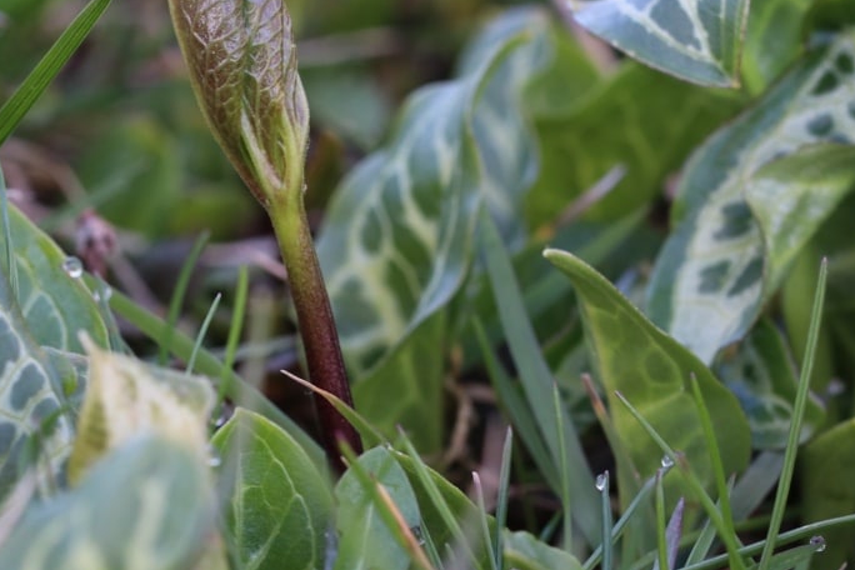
[request] The thin green grass blade @ [536, 376] width?
[reply] 0.5 centimeters
[request] Can you tell me which is farther away, the variegated leaf @ [428, 195] or the furled leaf spear?
[reply] the variegated leaf
[request] Give an estimate of the distance between the furled leaf spear @ [244, 54] and the thin green grass blade @ [536, 376].
[reply] 8.5 centimeters
[request] Kindly provide the distance between the grass blade @ [25, 90] and the variegated leaf @ [428, 195].
[reply] 9.7 centimeters
